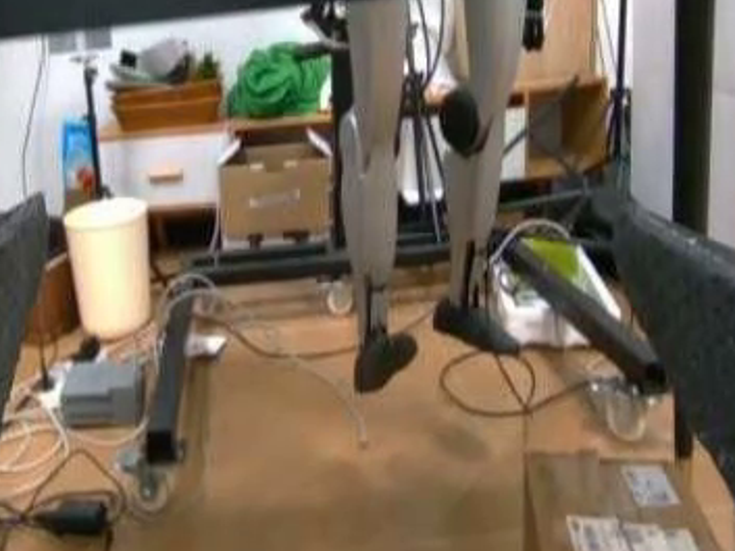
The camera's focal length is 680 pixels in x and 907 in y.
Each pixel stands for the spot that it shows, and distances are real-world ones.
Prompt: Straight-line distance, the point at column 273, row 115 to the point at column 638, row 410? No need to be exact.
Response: approx. 134 cm

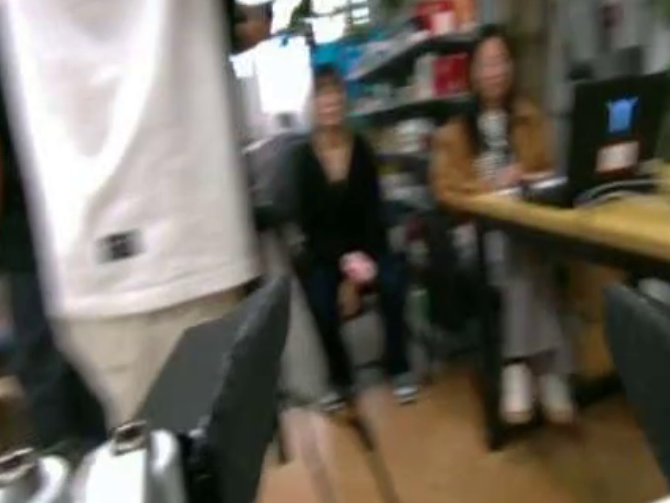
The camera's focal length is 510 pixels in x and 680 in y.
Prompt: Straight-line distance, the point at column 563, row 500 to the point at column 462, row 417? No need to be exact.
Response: approx. 60 cm

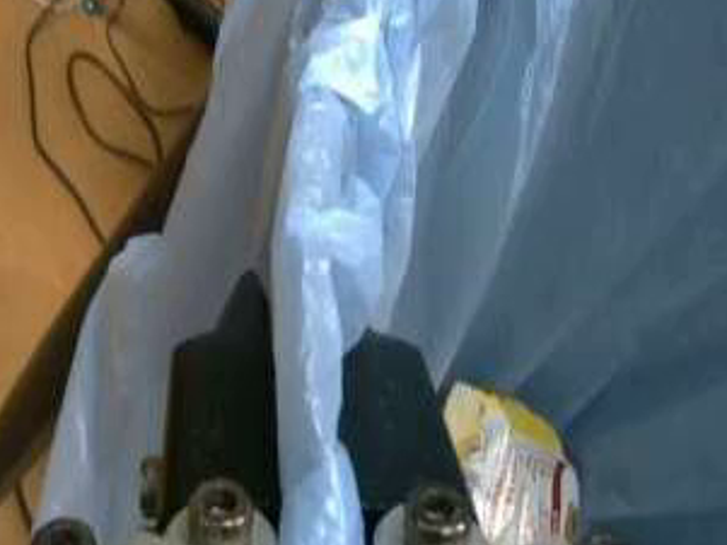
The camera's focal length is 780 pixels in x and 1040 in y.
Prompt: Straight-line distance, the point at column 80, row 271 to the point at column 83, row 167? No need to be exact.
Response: approx. 13 cm

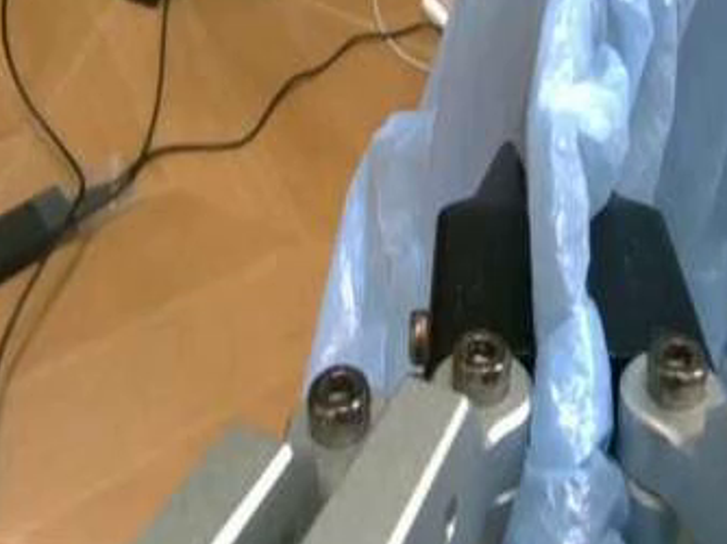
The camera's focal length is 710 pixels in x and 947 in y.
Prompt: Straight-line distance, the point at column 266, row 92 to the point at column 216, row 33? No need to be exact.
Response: approx. 13 cm

